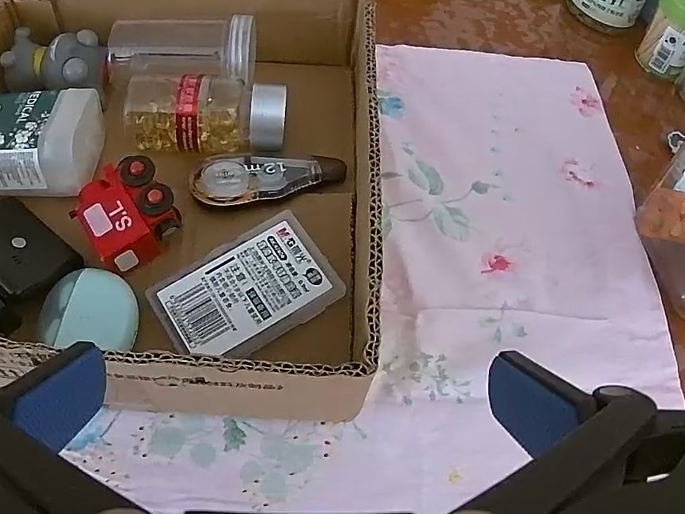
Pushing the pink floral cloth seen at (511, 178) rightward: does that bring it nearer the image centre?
no
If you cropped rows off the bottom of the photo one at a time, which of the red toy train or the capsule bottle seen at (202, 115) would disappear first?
the red toy train
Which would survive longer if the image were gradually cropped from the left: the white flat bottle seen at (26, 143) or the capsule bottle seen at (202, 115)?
the capsule bottle
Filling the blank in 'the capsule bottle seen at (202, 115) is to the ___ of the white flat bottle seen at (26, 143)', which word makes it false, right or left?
left
